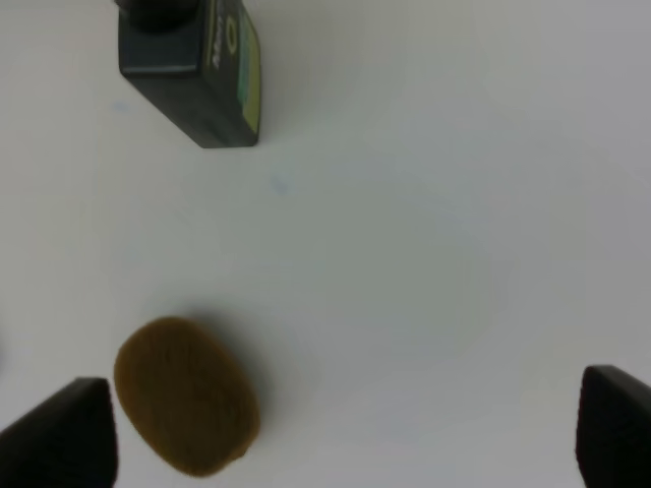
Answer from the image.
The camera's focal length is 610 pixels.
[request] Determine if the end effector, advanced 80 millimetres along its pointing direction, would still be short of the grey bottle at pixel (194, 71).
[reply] Yes
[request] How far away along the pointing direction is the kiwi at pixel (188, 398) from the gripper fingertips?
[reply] I'd say 5.8 inches.
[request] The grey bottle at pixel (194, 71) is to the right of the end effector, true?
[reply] No
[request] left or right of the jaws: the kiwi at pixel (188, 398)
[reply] Hmm, left.
